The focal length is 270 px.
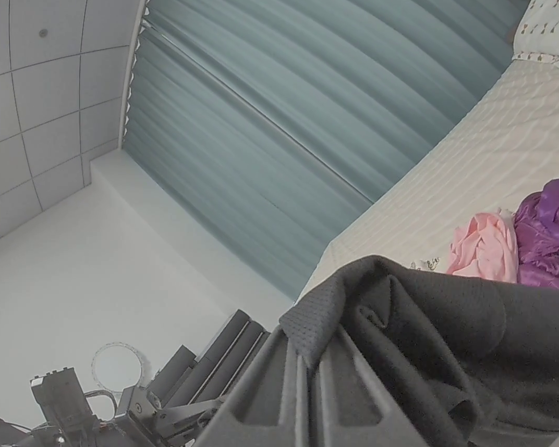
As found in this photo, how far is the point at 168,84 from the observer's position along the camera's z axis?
85.26 inches

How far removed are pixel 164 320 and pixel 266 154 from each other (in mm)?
1994

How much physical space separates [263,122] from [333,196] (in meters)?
0.782

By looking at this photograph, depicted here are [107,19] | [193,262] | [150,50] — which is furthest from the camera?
[193,262]

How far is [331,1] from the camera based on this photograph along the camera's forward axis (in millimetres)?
1230

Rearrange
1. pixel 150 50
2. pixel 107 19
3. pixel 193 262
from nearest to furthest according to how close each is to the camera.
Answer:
pixel 107 19
pixel 150 50
pixel 193 262

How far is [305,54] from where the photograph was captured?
149.5cm

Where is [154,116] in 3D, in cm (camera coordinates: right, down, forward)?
(-129.1, -104.9, 248.7)

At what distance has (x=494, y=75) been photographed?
3.487ft

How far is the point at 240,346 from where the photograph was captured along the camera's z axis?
2.556 m

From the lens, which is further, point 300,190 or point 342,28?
point 300,190

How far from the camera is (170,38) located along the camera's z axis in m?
1.873

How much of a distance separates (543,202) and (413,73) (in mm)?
1329

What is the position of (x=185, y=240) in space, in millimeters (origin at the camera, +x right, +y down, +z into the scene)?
(-1015, 203, 2893)

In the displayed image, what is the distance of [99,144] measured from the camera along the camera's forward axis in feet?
8.918

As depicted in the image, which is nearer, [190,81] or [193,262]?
[190,81]

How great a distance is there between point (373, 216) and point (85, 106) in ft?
8.966

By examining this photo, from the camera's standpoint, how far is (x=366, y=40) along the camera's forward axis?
1281mm

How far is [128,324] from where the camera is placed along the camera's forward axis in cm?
250.7

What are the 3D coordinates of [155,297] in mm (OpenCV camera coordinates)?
(-1314, 810, 2758)

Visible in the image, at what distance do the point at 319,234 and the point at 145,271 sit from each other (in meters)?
1.934

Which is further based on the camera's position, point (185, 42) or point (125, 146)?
point (125, 146)

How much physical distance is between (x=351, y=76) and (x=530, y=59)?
1.018 meters
